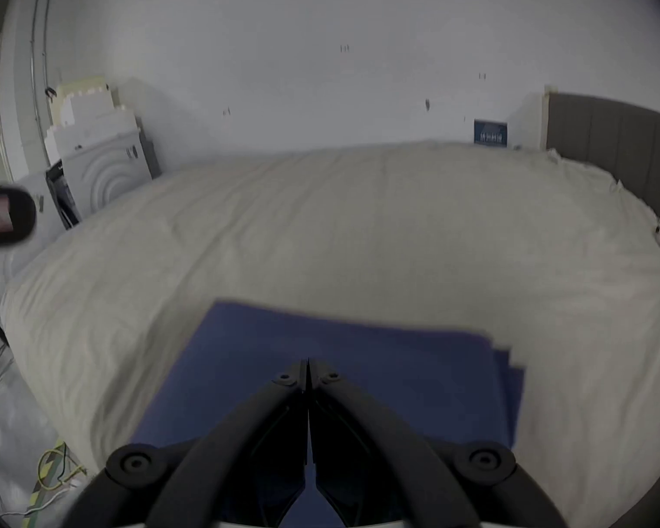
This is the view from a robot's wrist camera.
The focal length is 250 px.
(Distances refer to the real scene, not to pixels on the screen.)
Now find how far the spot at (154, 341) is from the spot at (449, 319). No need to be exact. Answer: 0.29 metres
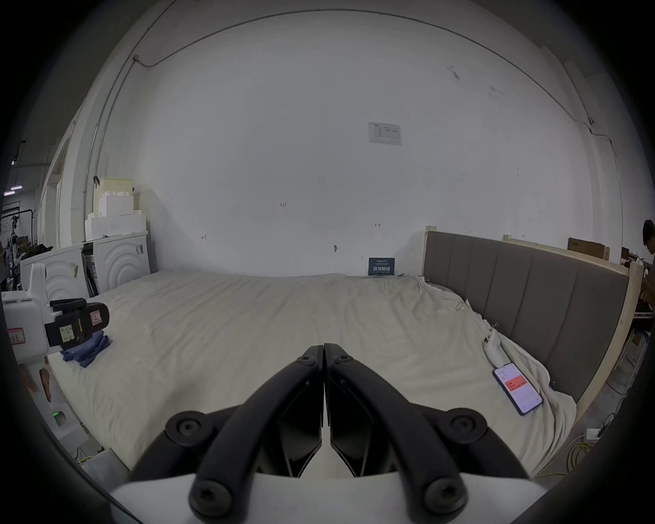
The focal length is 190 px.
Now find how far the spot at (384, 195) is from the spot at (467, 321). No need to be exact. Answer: 0.89 metres
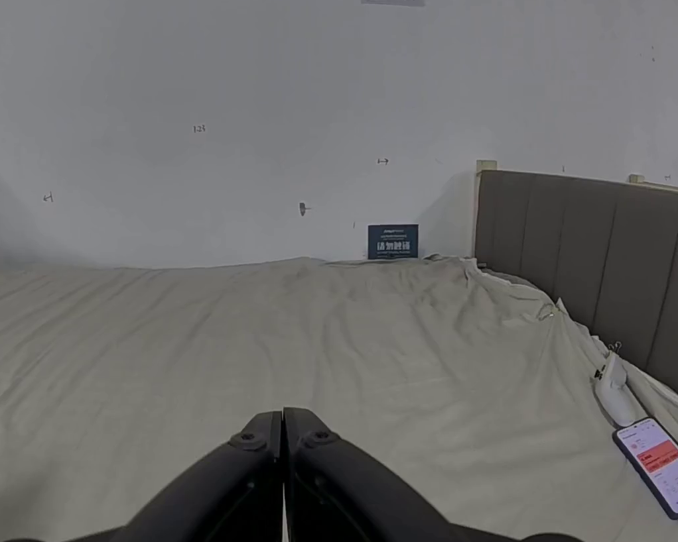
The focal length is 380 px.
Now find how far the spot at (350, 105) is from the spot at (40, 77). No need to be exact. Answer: 1.17 metres
